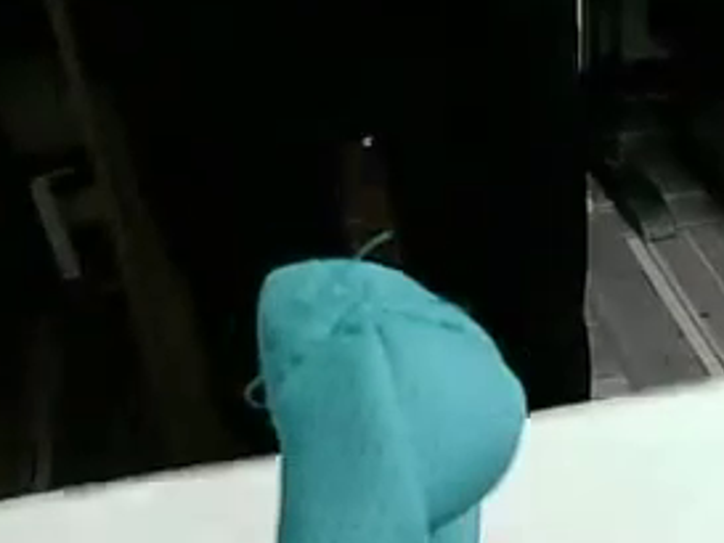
Input: What distance separates the surface at (712, 271) from the surface at (624, 343)? Reply in plain English.
Output: approx 0.24 m
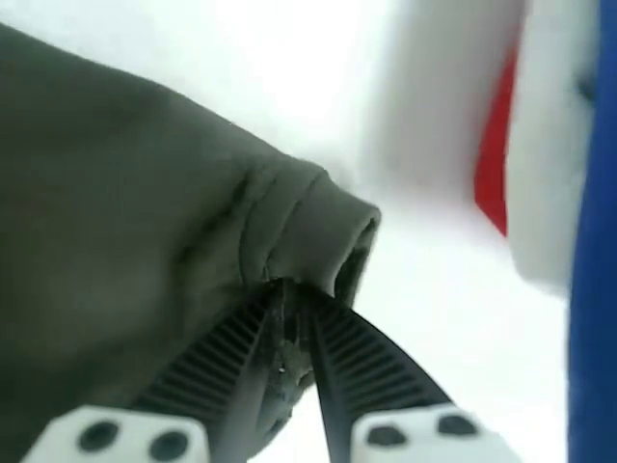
Input: What distance separates the surface at (321, 27) from the blue shirt near (593, 290)? Reply in plain English.
Output: approx 0.10 m
